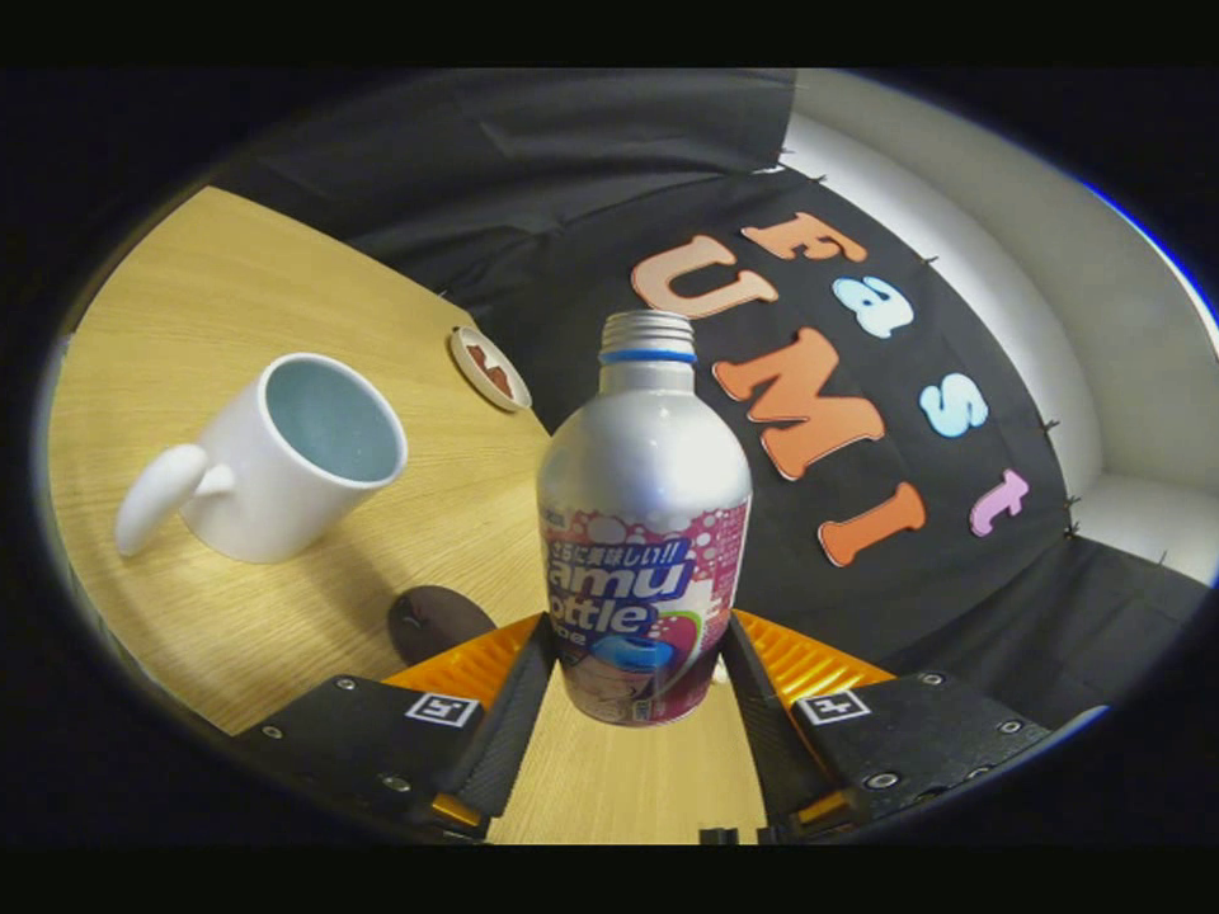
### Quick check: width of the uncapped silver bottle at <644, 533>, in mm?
Best guess: 60 mm.

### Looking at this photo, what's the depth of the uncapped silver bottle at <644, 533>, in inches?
Its depth is about 4.1 in.

